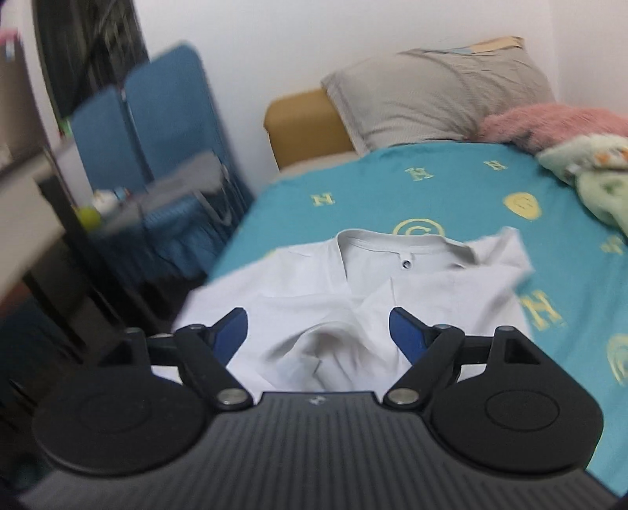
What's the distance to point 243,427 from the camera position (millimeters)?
about 48 millimeters
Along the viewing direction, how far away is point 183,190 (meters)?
about 0.774 meters
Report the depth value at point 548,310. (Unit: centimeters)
about 23.5 centimeters
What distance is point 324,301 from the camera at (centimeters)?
about 30.3 centimeters
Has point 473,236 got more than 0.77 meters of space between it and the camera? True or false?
false
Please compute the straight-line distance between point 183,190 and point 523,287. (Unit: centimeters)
about 82.9 centimeters
